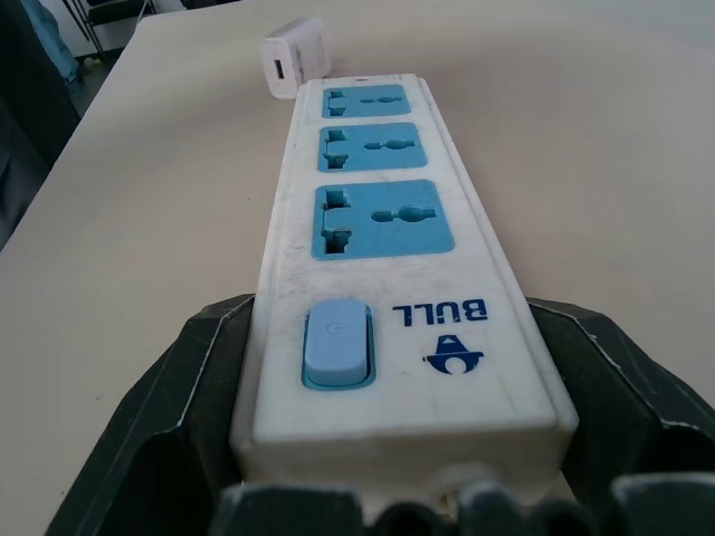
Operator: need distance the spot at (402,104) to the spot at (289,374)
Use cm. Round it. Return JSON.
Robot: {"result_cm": 13}
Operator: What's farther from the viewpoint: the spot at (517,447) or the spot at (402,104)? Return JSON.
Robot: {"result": "spot at (402,104)"}
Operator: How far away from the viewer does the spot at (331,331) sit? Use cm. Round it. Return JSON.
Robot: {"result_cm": 8}
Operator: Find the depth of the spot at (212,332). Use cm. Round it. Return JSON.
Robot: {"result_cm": 7}
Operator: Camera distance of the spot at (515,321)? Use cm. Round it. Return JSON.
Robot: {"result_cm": 8}
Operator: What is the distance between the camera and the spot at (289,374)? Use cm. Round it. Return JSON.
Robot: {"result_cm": 7}
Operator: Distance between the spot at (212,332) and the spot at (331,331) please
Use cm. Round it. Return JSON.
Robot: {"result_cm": 2}
